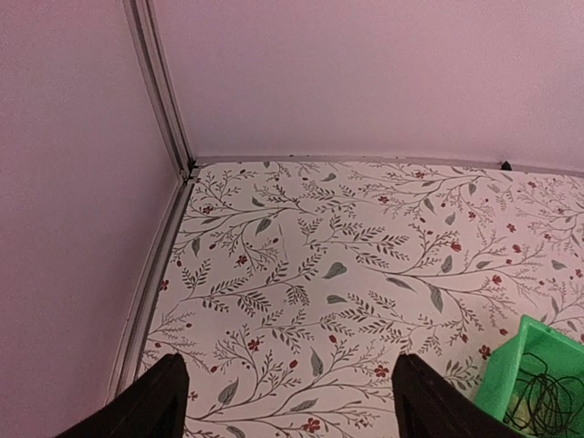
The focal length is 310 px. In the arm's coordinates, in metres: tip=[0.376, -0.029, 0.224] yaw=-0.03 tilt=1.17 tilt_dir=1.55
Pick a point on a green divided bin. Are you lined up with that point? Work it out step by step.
Green divided bin: pixel (507, 356)
Where the gripper would land if lowered vertically: (296, 418)
Error right in the image ≈ 0.207 m
Error up in the image ≈ 0.025 m
Image right, in the arm's axes = (cos(yaw), sin(yaw)) = (cos(-0.03), sin(-0.03)) = (1.000, -0.030)
Image up, in the arm's axes = (-sin(yaw), cos(yaw)) = (0.030, 1.000)
Move = error right * image right + error up * image up = 0.207 * (1.000, -0.030) + 0.025 * (0.030, 1.000) = (0.208, 0.019) m
New position = tip + move = (0.376, -0.029) + (0.208, 0.019) = (0.584, -0.010) m
Distance to move = sqrt(0.208^2 + 0.019^2) = 0.209 m
Lined up (within 0.02 m)? 0.209 >= 0.02, so no
